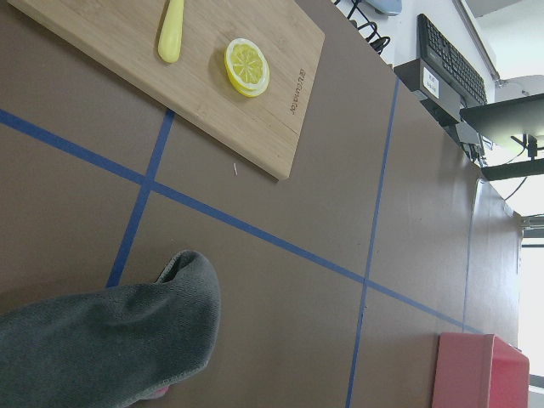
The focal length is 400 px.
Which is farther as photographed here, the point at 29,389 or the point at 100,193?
the point at 100,193

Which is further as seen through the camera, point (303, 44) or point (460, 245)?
point (460, 245)

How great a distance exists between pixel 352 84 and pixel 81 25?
425 millimetres

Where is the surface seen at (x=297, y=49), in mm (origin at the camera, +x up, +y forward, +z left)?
(211, 533, -34)

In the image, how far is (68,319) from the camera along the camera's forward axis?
1.037ft

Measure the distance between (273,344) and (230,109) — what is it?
0.934 ft

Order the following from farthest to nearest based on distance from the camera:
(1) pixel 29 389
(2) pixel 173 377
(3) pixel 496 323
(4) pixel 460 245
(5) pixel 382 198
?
(3) pixel 496 323, (4) pixel 460 245, (5) pixel 382 198, (2) pixel 173 377, (1) pixel 29 389

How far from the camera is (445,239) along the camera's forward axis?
0.84 m

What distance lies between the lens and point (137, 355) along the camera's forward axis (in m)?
0.35

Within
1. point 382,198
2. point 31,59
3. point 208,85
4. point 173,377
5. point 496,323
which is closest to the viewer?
point 31,59

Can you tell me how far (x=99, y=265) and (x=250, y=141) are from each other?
0.21 metres

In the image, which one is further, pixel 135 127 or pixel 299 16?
pixel 299 16

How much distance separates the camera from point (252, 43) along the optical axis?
0.45 m

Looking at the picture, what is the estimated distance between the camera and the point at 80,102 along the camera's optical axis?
0.35 m

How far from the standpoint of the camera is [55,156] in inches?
13.05

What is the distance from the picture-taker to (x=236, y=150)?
1.508 ft

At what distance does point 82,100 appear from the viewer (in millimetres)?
350

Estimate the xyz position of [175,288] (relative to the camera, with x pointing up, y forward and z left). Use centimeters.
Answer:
(-7.5, 36.0, 8.8)

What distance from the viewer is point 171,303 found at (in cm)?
35.9

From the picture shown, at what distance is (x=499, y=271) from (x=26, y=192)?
3.664ft

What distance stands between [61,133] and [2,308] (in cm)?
14.8

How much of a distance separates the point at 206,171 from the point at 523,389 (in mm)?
854

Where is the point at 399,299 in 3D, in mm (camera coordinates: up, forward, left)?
(-164, 693, -222)
